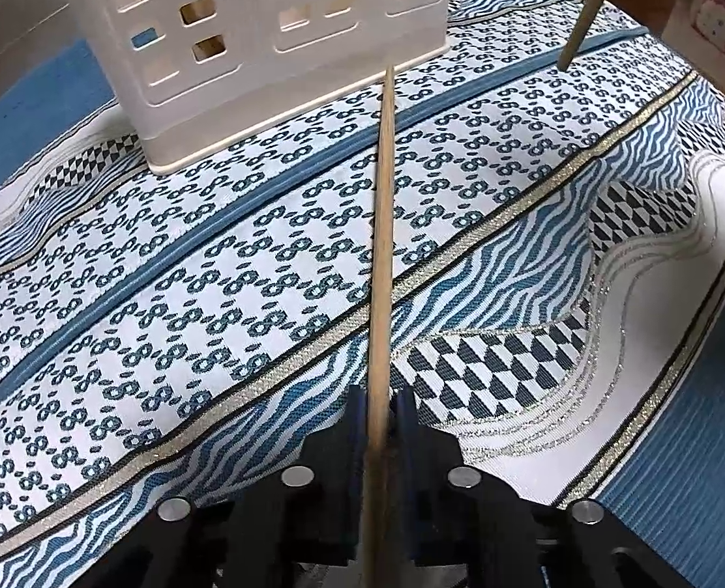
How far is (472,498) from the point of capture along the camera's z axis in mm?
71

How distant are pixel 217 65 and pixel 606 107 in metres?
0.220

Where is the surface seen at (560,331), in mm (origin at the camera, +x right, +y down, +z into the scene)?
(74, 14, 137)

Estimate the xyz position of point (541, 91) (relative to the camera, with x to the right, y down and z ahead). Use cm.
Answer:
(10.4, -12.0, 19.9)

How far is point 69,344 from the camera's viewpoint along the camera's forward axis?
13.8 centimetres

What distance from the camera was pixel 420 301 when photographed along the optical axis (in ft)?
0.478

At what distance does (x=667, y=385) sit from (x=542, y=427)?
2.41 inches

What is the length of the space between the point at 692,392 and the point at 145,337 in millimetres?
224

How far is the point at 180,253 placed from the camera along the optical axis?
155 millimetres

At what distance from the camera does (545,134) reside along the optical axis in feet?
0.588

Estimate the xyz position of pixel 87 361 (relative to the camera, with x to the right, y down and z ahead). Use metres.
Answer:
(-0.113, 0.027, 0.135)

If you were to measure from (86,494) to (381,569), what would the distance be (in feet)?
0.366

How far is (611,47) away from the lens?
0.759 ft

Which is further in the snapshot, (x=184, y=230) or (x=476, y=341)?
(x=184, y=230)

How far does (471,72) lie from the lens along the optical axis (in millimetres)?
201

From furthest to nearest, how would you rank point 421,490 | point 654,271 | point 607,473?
point 654,271 > point 607,473 > point 421,490

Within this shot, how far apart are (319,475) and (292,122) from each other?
0.167 meters

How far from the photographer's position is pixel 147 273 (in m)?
0.152

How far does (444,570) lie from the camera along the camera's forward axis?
0.338ft

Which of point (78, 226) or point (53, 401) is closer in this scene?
point (53, 401)

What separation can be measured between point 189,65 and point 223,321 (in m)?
0.110

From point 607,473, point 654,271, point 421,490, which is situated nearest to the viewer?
point 421,490

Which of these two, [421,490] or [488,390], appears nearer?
[421,490]
